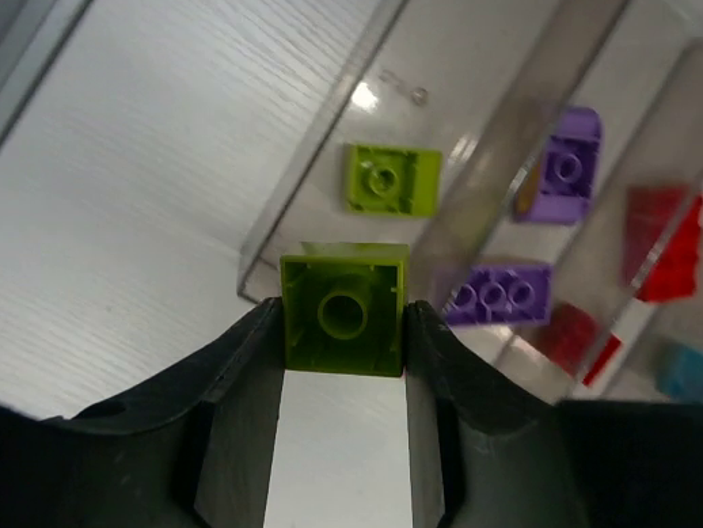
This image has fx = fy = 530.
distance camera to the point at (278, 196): 10.1 inches
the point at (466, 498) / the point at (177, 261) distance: 8.6 inches
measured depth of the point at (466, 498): 2.4 inches
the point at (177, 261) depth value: 10.1 inches
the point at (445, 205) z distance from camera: 10.6 inches
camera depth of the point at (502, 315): 10.6 inches
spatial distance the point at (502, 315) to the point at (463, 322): 0.9 inches
